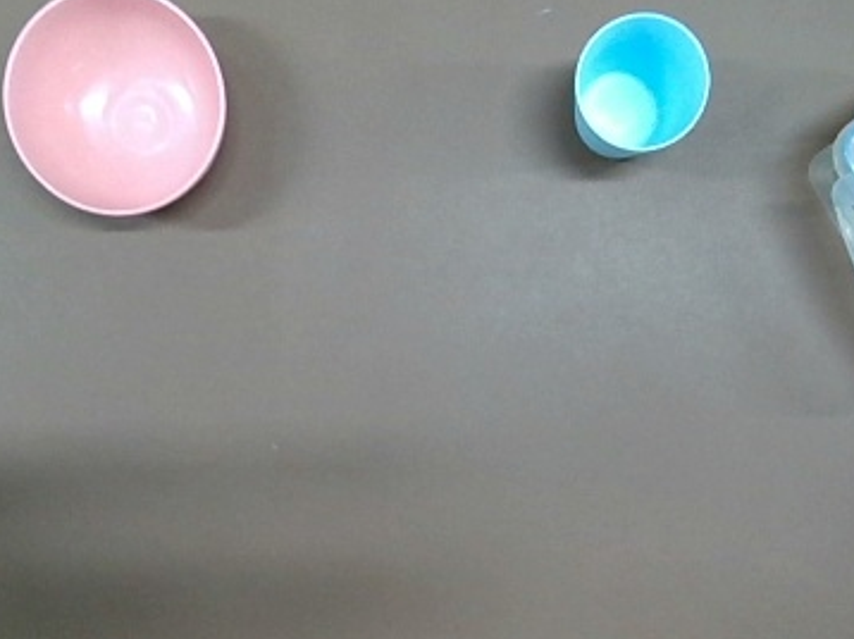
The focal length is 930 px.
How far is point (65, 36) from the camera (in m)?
0.559
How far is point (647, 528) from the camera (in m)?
0.632
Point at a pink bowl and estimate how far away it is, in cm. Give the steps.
Location: (115, 103)
Opposite edges: (36, 177), (192, 22)
Size in pixels = √((192 − 36)² + (177 − 22)²) = 220 px
Real size ≈ 13.5 cm
Distance from the camera = focal length × real size ÷ size in pixels = 930 × 13.5 ÷ 220 = 57.1 cm
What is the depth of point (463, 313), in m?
0.614
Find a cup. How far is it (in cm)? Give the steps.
Location: (645, 72)
Opposite edges: (642, 13), (642, 153)
Size in pixels = 153 − 13 = 140 px
Real size ≈ 8.4 cm
Distance from the camera = focal length × real size ÷ size in pixels = 930 × 8.4 ÷ 140 = 55.8 cm
